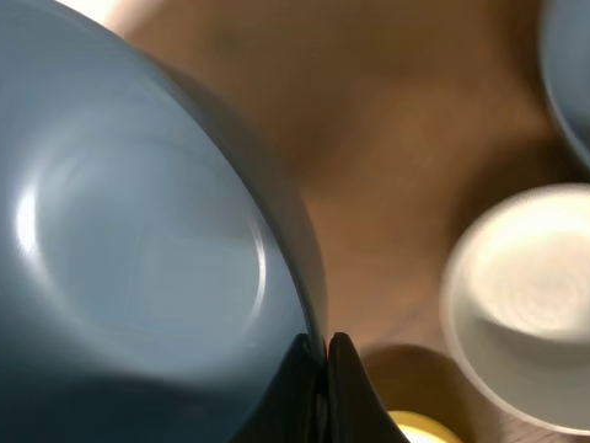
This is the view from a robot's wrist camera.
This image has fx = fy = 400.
Looking at this photo, what's the depth of the point at <557, 261>? roughly 22.9 cm
Kindly provide the distance between the point at <386, 266> and the point at <69, 348>. roughly 18.9 cm
From where the camera stands, is the point at <570, 193> or the point at <69, 156> closer? the point at <69, 156>
